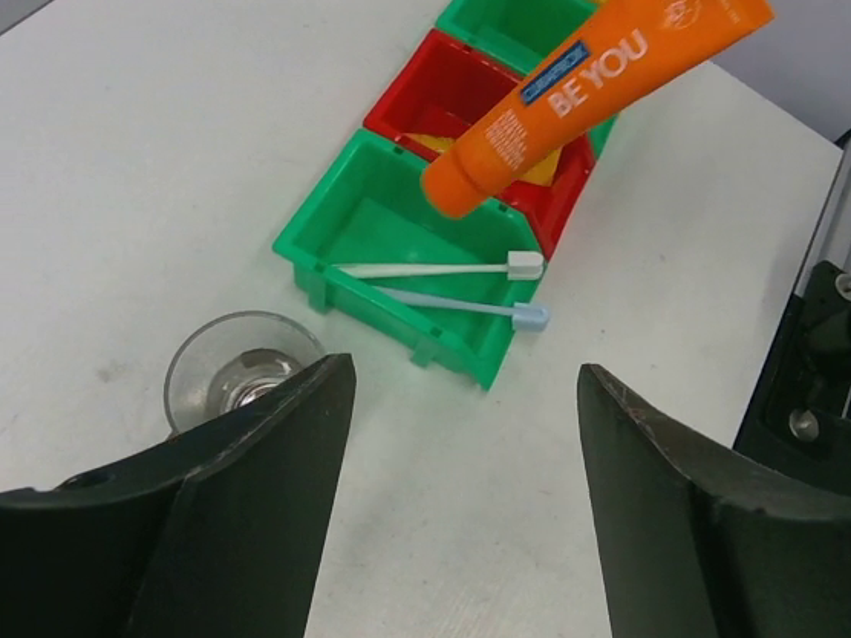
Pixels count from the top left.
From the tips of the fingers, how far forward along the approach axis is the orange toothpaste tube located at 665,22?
13.1 cm

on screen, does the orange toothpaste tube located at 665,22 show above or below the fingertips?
above

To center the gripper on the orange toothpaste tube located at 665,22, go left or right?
right

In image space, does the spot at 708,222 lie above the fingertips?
yes

